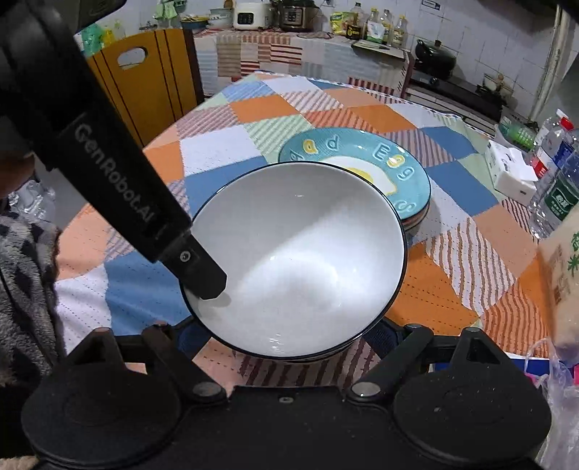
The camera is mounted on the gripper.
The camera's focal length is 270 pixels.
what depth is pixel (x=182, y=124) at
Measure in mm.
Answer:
roughly 469 mm
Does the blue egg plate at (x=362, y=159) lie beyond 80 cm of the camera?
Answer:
no
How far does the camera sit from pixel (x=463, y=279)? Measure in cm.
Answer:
roughly 27.9 cm
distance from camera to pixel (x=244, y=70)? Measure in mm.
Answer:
roughly 1318 mm
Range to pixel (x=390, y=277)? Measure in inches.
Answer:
roughly 4.7 in
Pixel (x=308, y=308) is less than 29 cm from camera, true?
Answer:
yes
